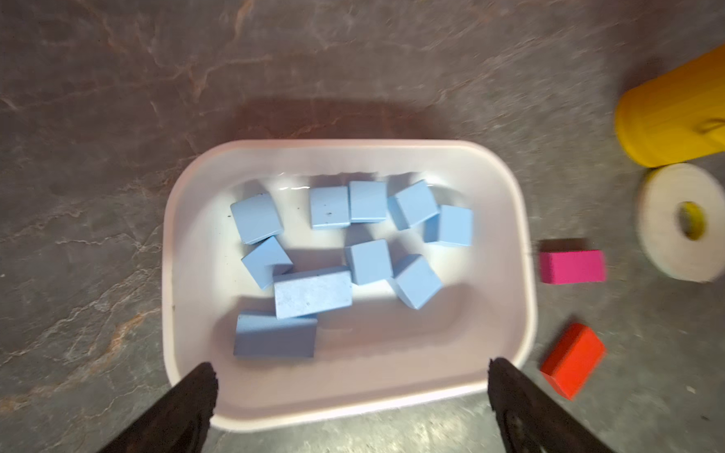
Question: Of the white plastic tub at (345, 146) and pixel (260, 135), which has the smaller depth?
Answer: white plastic tub at (345, 146)

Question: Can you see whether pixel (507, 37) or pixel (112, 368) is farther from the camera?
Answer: pixel (507, 37)

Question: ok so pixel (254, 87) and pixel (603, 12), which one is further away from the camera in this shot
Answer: pixel (603, 12)

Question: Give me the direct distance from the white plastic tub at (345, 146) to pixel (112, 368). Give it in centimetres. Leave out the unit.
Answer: 23.2

